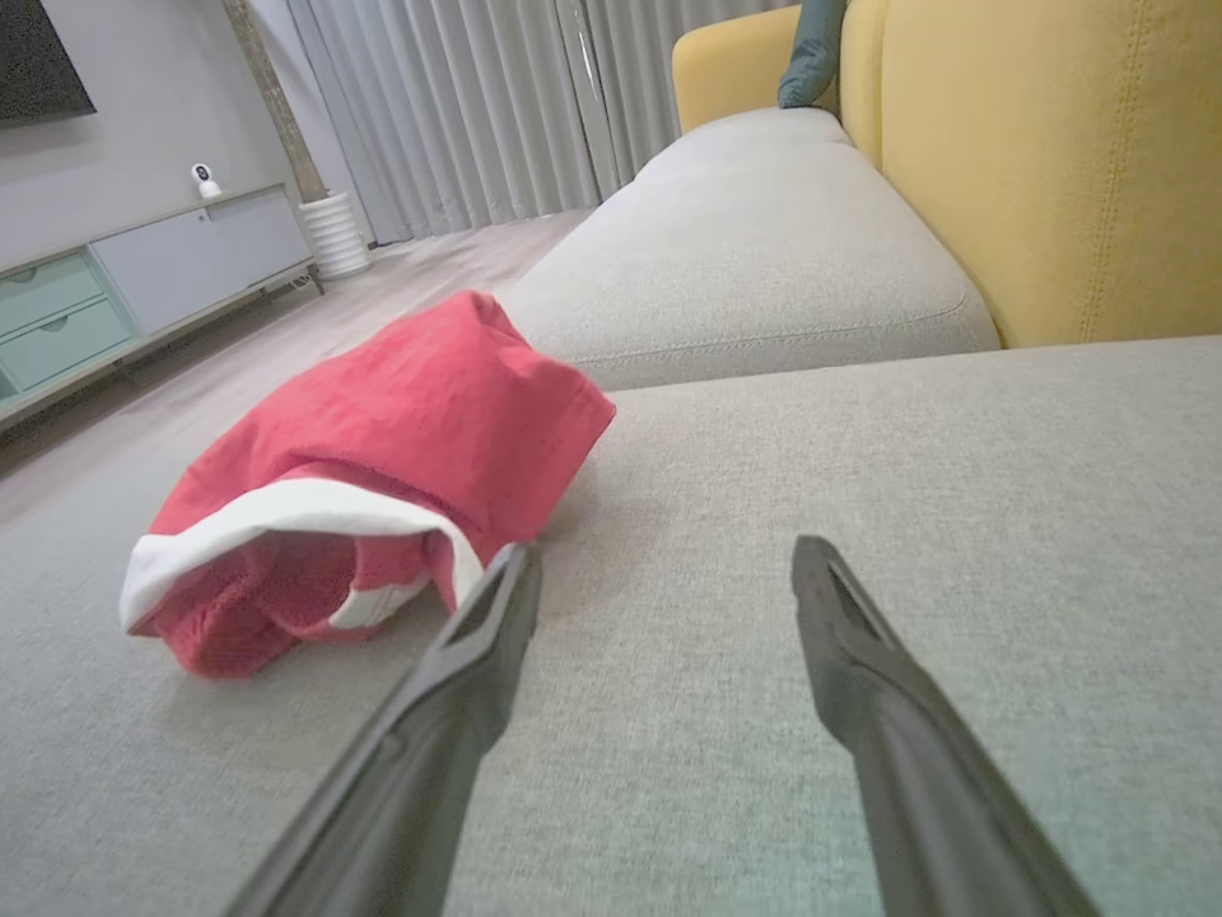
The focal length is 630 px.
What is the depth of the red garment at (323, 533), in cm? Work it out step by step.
Real span ≈ 16.4 cm
Edge pixels: (180, 659), (533, 350)
Apparent span = √((533 − 180)² + (659 − 350)²) = 469 px
Distance from the camera = focal length × real span ÷ apparent span = 630 × 16.4 ÷ 469 = 22.0 cm
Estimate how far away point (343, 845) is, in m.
0.059
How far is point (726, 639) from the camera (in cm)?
20.1
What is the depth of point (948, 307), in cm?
53.8
